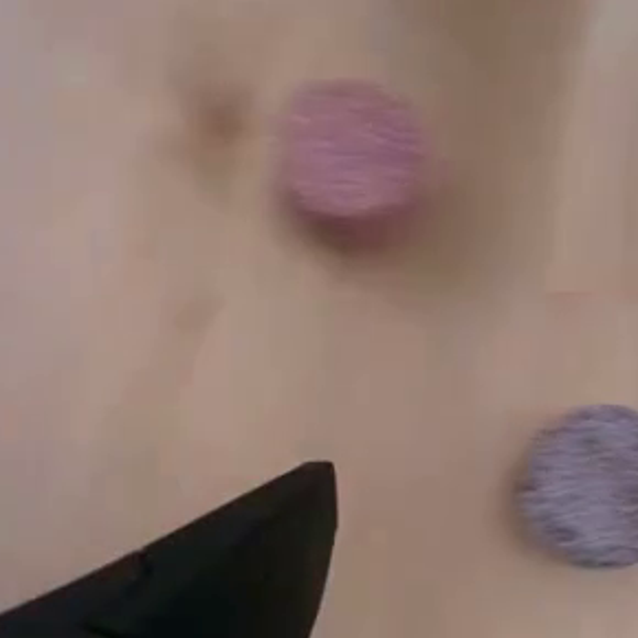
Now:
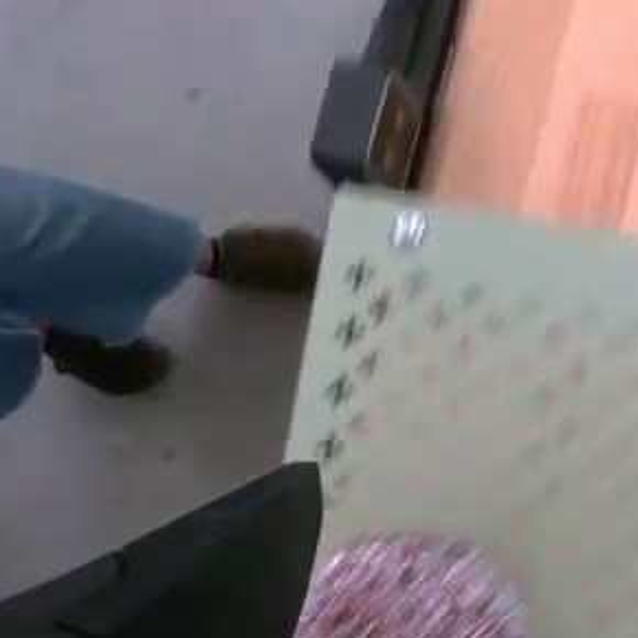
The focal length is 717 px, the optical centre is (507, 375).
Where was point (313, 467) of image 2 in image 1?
on the gripper
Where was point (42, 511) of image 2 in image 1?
out of view
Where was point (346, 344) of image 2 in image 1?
out of view
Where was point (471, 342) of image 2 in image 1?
out of view
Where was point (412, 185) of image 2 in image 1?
out of view
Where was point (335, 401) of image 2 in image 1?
out of view
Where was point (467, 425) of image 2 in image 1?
out of view
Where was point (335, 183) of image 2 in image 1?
out of view
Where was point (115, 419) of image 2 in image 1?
out of view
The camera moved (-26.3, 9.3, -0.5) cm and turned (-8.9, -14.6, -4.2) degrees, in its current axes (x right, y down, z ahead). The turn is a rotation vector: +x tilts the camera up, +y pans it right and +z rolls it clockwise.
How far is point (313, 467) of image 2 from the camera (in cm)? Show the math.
In image 1: it moves with the camera, so can't triangulate
Depth ≈ 10.5 cm
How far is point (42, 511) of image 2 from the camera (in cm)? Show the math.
In image 1: out of view, so can't triangulate
Depth ≈ 122.9 cm
